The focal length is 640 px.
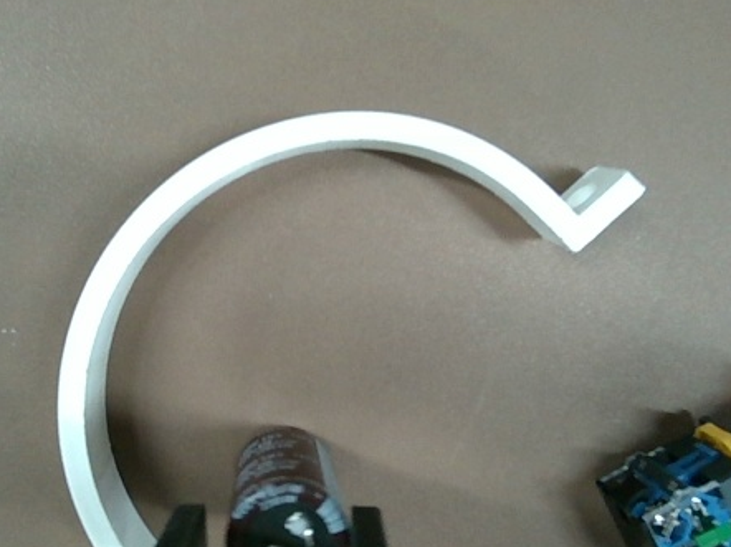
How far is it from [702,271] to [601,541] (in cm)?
9.1

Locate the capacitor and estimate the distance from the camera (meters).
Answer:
(278, 491), 0.141 meters

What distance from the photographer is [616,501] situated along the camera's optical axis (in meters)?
0.19

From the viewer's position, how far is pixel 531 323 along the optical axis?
19.8cm

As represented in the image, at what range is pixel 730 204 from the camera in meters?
0.20

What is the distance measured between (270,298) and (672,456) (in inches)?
5.03

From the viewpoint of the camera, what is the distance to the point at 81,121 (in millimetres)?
174

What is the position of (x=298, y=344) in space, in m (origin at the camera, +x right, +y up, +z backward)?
(-0.020, -0.021, -0.187)

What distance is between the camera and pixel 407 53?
18.7 cm

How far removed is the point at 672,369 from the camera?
8.12 inches

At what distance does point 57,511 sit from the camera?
179 mm

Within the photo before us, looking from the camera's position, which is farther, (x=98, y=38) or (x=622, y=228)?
(x=622, y=228)

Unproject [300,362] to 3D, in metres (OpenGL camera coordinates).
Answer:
(-0.019, -0.027, -0.188)

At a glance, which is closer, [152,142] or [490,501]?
[152,142]

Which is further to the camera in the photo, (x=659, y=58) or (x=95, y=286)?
(x=659, y=58)

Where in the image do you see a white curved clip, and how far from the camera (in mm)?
(83,351), 156 mm

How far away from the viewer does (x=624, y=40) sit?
7.74 inches

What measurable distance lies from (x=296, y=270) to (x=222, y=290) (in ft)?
0.07

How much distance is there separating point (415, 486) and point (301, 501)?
6.6 cm

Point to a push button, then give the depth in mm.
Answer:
(716, 524), 178 mm
